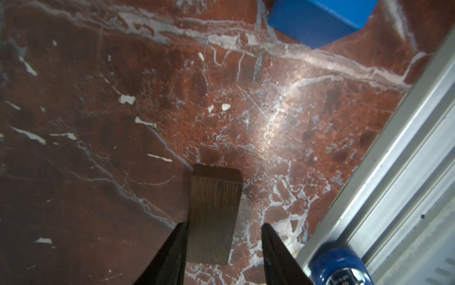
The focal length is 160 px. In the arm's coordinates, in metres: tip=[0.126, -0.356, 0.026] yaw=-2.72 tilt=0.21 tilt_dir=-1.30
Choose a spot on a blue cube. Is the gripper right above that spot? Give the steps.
Blue cube: at (316, 22)
Going straight down, the gripper lands at: (225, 227)
Offset right in the picture: about 0.035 m
Offset up in the picture: about 0.100 m
Picture right, in the arm's axes = (cos(yaw), sin(yaw)) = (cos(-2.72), sin(-2.72)) = (-0.912, -0.409)
Picture up, in the arm's axes = (-sin(yaw), cos(yaw)) = (0.409, -0.912)
Move = offset right * picture right + offset up * picture up = 0.035 * (-0.912, -0.409) + 0.100 * (0.409, -0.912) = (0.009, -0.106) m
New position = tip + move = (0.126, -0.356) + (0.009, -0.106) = (0.135, -0.462) m
Length of the move = sqrt(0.009^2 + (-0.106)^2) = 0.106 m
Lined up (within 0.02 m)? 0.106 >= 0.02, so no
